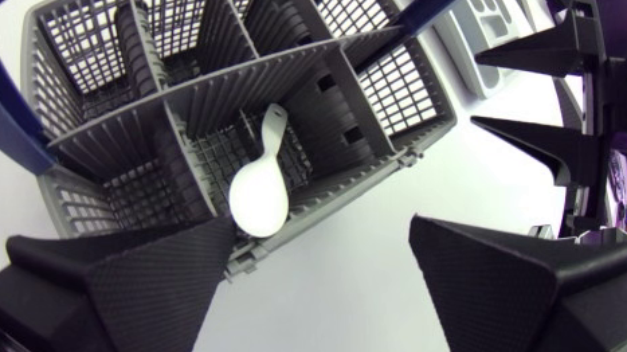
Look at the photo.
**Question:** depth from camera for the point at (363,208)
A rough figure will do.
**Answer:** 0.28 m

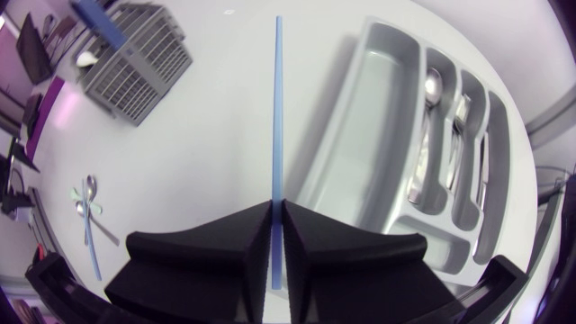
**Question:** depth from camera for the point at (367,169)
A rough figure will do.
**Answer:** 0.22 m

